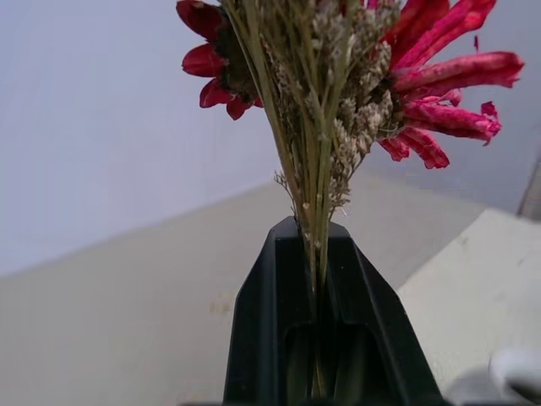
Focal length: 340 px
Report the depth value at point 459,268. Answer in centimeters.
49.3 cm
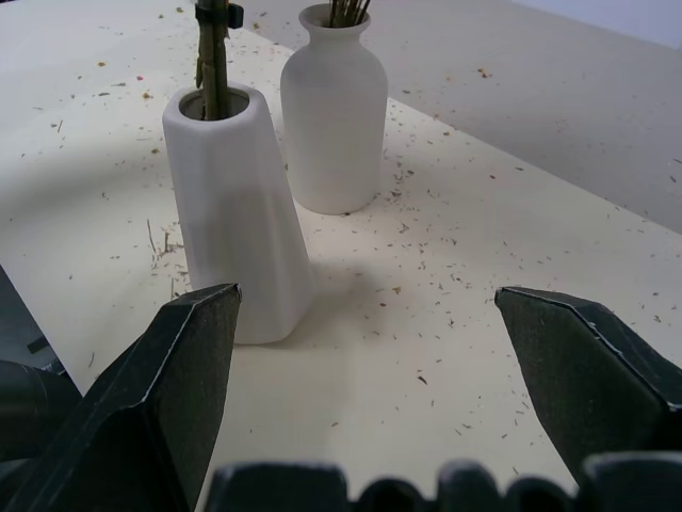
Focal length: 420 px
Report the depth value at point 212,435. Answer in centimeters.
7.8 cm
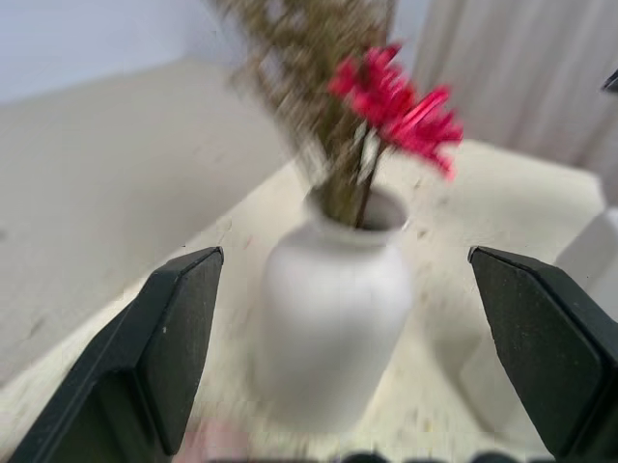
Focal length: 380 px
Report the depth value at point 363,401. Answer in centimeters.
21.5 cm
